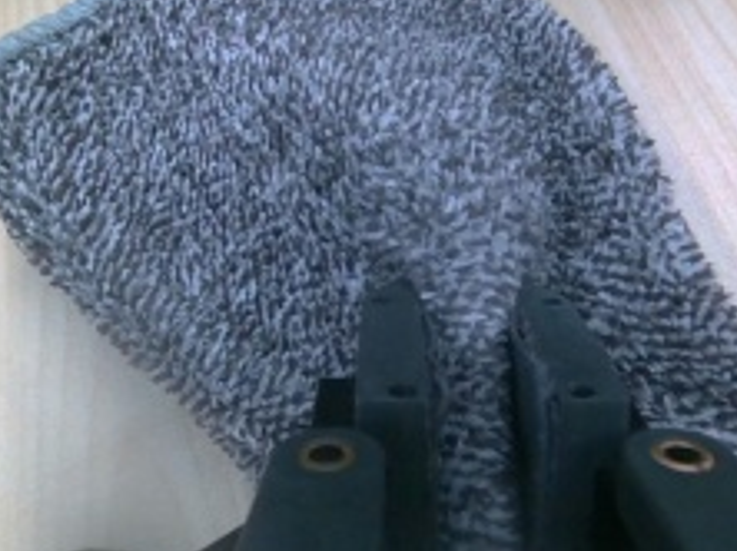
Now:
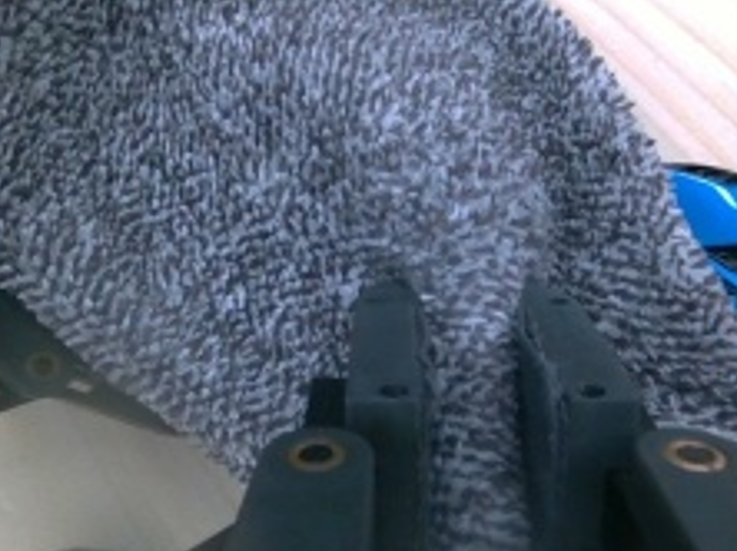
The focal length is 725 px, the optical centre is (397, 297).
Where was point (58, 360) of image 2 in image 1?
moved
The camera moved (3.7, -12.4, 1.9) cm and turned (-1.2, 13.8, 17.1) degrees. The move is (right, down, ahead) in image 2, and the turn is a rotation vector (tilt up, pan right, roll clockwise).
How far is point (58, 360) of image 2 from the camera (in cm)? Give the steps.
In image 1: it moved, so can't triangulate
Depth ≈ 9.9 cm
